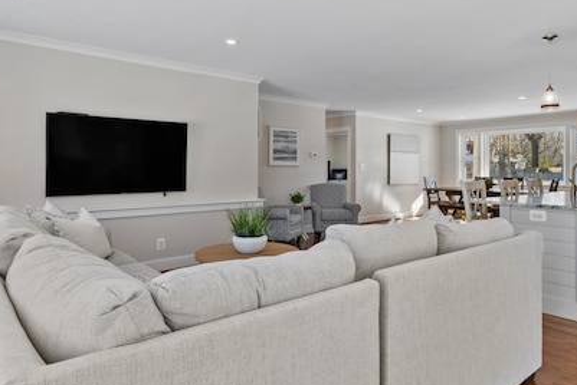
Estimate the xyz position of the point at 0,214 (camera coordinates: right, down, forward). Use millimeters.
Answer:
(-1405, 105, 2141)

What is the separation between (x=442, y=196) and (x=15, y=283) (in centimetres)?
1031

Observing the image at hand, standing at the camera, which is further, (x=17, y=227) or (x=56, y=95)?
(x=56, y=95)

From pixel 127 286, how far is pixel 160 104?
3.79m

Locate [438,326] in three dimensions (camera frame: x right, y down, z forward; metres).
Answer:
(0.57, 0.50, 1.63)

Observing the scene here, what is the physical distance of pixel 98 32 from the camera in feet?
11.7

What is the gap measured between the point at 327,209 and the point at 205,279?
535 centimetres

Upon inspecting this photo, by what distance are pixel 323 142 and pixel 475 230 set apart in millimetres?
5228

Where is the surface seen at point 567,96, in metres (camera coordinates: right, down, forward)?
(4.27, -1.47, 6.38)

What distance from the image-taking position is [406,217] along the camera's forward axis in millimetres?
9450

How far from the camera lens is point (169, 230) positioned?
4.67 m

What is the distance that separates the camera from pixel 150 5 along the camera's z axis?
117 inches

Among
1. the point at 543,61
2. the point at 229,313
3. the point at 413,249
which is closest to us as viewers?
the point at 229,313

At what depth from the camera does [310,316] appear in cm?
122

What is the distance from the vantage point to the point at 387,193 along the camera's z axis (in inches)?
356

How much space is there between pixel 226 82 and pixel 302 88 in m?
1.25

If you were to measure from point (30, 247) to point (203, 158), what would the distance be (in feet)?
11.6

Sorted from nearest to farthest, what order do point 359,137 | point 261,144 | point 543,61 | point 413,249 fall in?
point 413,249 < point 543,61 < point 261,144 < point 359,137

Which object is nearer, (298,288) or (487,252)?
(298,288)

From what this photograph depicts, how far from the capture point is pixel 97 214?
4.20 meters

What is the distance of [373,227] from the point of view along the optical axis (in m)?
1.70

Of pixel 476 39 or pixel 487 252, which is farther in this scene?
pixel 476 39

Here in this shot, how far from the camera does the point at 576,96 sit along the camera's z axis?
6379 mm
